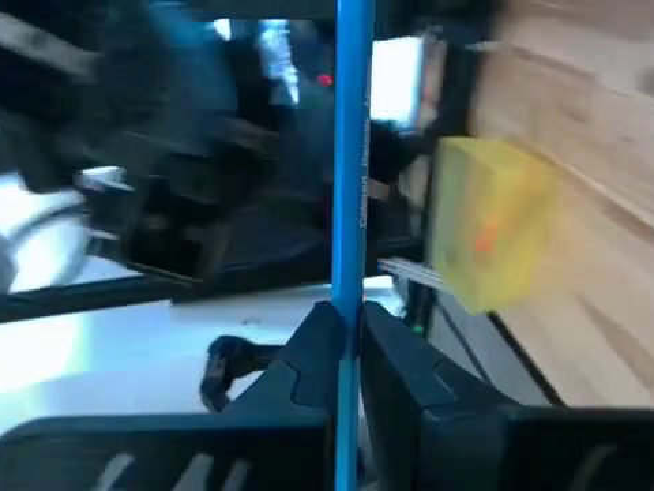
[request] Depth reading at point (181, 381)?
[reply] around 305.7 cm
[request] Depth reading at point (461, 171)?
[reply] around 52.2 cm
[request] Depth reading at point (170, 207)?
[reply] around 18.6 cm
